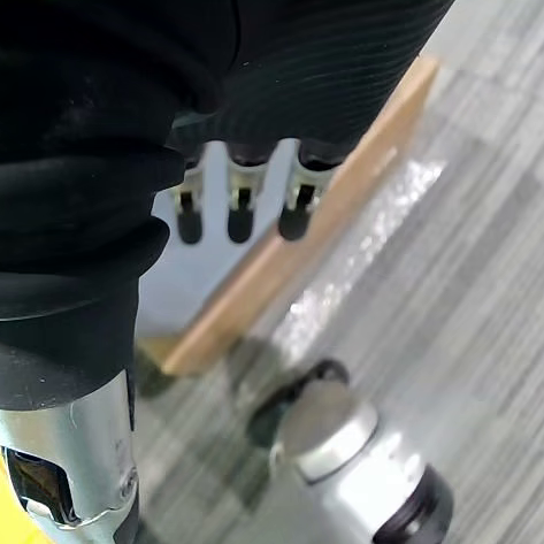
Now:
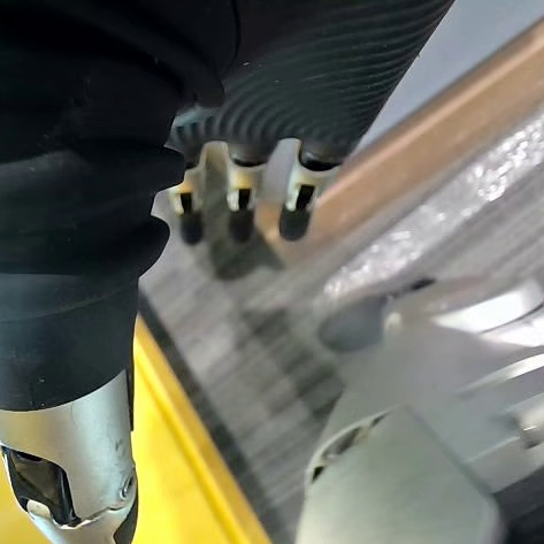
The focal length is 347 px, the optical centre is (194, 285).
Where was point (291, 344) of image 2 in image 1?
[226, 452]
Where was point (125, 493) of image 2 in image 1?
on the gripper
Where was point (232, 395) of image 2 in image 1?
[182, 520]
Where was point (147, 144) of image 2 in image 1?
on the gripper
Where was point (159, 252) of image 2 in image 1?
on the gripper
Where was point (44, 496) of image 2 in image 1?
on the gripper
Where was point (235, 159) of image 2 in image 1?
on the gripper
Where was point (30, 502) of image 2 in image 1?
on the gripper
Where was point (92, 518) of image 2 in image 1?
moved
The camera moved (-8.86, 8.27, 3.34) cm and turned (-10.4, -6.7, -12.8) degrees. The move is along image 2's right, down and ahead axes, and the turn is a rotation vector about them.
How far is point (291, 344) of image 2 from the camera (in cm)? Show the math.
Same point in image 1: (226, 452)
Lens distortion: small
With the camera's turn undone = (226, 452) rotated by (10.4, 6.7, 12.8) degrees = (235, 389)
Disparity in x = 235 − 291 = -56 px
Pixels from centre = 235 − 194 = 41 px
Depth = (focal length × move right − pixels from centre × move ahead) / disparity = (347 × (-8.86) − 41 × 3.34) / (-56) = (-3074.42 − 136.94) / (-56) = -3211.36 / (-56) = 57.3 cm
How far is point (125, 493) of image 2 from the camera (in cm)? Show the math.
Same point in image 1: it moves with the camera, so can't triangulate
Depth ≈ 9.7 cm
